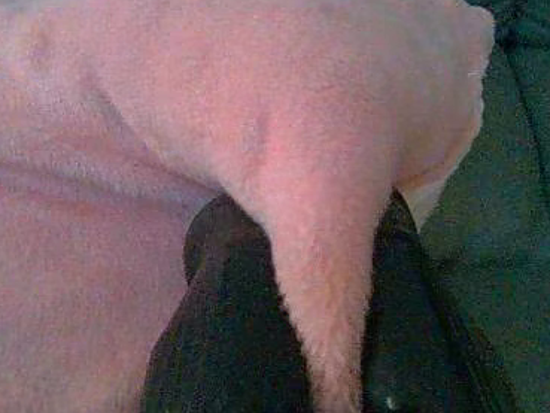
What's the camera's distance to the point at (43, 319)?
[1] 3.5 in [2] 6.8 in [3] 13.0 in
[1]
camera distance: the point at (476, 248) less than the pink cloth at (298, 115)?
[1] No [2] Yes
[1]
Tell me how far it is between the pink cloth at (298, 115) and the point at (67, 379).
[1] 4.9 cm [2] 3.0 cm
[1]
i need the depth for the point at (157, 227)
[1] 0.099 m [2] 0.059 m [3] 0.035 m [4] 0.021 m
[1]
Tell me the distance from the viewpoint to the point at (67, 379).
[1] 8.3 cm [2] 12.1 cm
[1]
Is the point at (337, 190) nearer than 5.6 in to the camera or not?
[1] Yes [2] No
[1]
